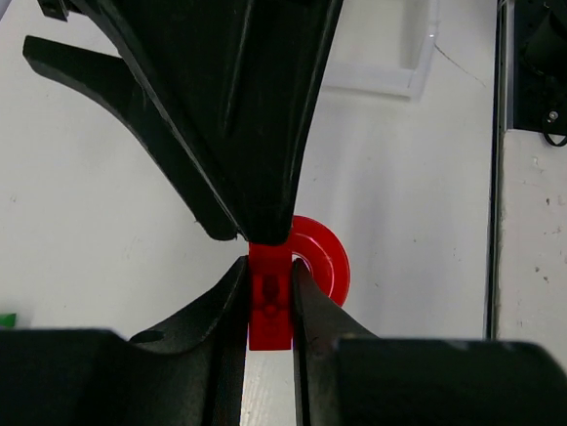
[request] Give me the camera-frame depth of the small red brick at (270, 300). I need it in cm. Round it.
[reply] Approximately 10 cm
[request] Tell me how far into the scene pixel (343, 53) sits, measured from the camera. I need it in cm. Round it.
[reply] Approximately 50 cm
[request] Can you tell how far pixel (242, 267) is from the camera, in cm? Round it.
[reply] Approximately 13 cm
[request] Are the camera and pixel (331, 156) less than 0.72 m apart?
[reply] Yes
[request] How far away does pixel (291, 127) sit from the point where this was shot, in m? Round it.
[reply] Approximately 0.11 m
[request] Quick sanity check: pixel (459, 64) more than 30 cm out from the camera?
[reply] Yes
